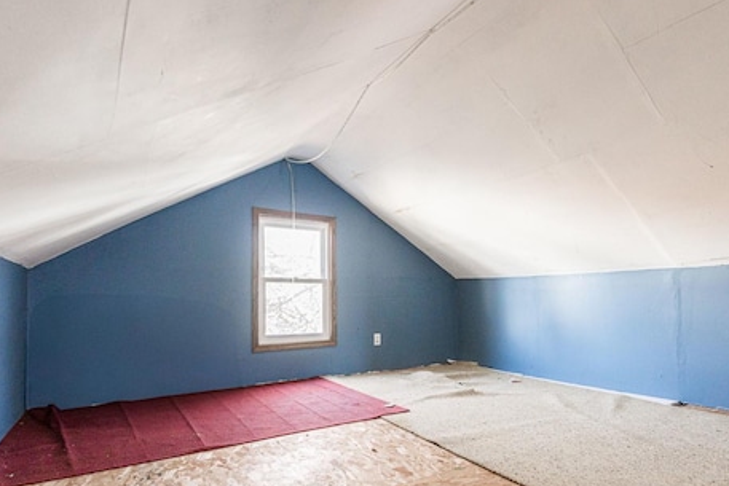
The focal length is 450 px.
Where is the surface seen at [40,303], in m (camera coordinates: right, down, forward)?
(-2.38, 0.47, 3.56)

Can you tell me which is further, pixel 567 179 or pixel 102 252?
pixel 102 252

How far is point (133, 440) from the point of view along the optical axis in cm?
268

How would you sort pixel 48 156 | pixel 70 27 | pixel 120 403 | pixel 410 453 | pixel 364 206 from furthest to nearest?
pixel 364 206
pixel 120 403
pixel 410 453
pixel 48 156
pixel 70 27

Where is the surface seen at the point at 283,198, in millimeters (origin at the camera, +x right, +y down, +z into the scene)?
(-772, -424, 4554)

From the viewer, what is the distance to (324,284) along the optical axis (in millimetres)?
4689

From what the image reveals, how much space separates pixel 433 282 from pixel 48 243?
360cm

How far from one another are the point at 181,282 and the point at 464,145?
2.67m

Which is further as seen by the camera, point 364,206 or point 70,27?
point 364,206

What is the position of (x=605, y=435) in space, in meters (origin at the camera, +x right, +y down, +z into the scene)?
(1.41, 1.13, 2.41)

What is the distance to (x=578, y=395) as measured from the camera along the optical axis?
133 inches

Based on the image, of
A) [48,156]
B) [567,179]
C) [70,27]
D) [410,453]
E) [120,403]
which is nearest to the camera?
[70,27]

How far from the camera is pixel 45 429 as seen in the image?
295 centimetres

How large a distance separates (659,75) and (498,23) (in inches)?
30.7

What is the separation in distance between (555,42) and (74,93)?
1.97 m

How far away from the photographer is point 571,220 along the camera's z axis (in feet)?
10.4

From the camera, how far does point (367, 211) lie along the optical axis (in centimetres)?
495

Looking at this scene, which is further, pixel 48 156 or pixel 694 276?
pixel 694 276

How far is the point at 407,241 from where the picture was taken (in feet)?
16.8

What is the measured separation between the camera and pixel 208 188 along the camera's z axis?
414 cm

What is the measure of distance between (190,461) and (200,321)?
1.85m

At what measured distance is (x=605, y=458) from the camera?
81.7 inches

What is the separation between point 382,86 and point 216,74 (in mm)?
1770
